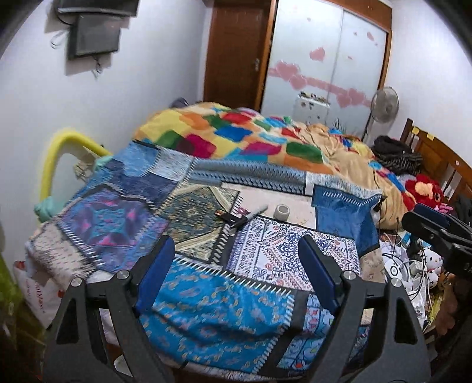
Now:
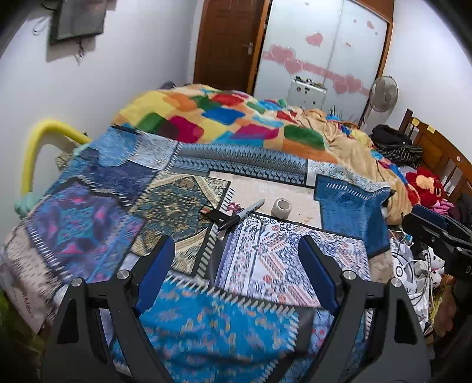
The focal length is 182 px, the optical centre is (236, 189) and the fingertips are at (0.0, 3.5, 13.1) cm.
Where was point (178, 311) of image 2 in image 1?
[196, 290]
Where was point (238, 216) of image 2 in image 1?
[246, 218]
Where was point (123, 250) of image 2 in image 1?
[151, 243]
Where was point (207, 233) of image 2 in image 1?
[221, 231]
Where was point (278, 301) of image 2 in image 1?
[277, 284]
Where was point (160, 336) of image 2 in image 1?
[180, 310]
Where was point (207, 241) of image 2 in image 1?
[221, 237]
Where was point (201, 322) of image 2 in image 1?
[215, 298]
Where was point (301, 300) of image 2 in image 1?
[296, 285]
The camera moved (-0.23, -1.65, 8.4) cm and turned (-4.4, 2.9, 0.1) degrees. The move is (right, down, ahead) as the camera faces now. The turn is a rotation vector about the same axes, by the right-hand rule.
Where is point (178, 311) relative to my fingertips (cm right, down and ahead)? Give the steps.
Same point in image 1: (196, 290)
Lens distortion: too large to triangulate
Estimated depth ≈ 20.0 cm
Right of the camera ≈ -8.1 cm
Down from the camera ≈ 16.9 cm
From the fingertips = (right, down, depth) - fingertips = (-8.1, 16.9, 20.0) - (0.0, 3.5, 13.1) = (-8.1, 13.4, 6.9) cm
Between the fingers? no
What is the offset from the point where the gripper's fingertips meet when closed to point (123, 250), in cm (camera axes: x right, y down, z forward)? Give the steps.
Same point in image 1: (151, 243)
Lens distortion: too large to triangulate
Estimated depth ≈ 25.5 cm
Right of the camera ≈ -19.5 cm
Down from the camera ≈ 10.4 cm
From the fingertips = (right, down, depth) - fingertips = (-19.5, 10.4, 25.5) - (0.0, 3.5, 13.1) = (-19.5, 6.9, 12.4) cm
Between the fingers? no
